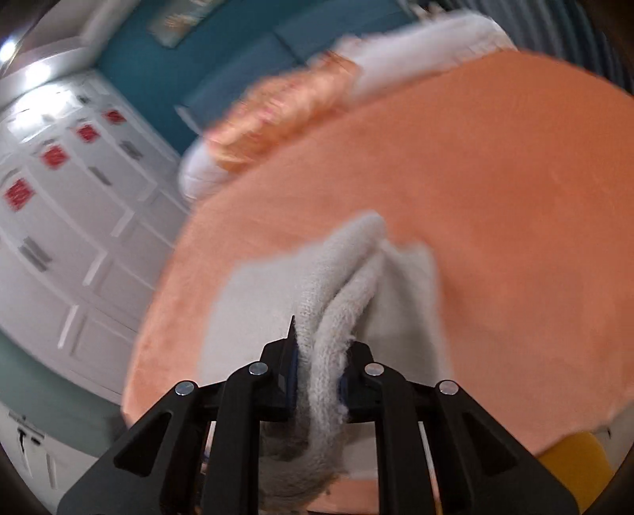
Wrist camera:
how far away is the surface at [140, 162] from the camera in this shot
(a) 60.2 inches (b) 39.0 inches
a
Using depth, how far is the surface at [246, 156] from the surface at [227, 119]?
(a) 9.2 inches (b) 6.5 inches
a
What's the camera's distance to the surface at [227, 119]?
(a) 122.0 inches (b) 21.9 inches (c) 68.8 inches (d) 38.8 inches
d
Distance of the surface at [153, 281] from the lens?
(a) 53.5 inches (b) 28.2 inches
a
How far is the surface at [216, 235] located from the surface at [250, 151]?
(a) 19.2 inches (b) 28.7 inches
a
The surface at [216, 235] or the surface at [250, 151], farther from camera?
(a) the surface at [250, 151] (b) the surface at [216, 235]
a
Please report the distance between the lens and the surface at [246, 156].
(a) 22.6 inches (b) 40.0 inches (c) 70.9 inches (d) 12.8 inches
b
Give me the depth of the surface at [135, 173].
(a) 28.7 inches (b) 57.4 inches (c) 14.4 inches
b
